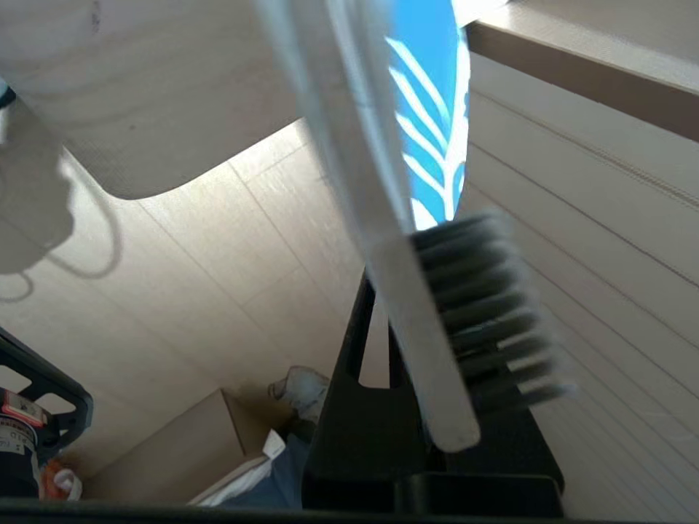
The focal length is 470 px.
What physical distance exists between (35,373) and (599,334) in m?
0.777

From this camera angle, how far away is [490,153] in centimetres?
78.3

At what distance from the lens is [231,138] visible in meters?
0.213

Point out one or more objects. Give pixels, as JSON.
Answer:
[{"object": "bag", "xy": [431, 109]}, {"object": "toothbrush", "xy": [424, 327]}]

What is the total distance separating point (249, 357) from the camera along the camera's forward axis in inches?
52.09

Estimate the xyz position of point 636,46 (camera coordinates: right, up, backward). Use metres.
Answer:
(0.105, 0.079, -0.167)

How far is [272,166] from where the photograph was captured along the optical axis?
3.426 feet

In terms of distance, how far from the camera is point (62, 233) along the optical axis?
0.944m

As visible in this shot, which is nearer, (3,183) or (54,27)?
(54,27)

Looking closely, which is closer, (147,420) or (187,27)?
(187,27)

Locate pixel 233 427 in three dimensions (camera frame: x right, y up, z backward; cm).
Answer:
(-29.4, -42.2, -121.3)

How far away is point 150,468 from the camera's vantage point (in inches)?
48.86

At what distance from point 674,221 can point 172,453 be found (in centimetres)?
123.1

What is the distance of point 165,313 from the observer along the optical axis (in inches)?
44.86

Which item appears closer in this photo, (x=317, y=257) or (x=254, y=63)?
(x=254, y=63)

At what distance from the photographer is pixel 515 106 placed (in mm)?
642

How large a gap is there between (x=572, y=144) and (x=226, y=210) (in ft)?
2.398

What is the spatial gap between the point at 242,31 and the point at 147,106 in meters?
0.048
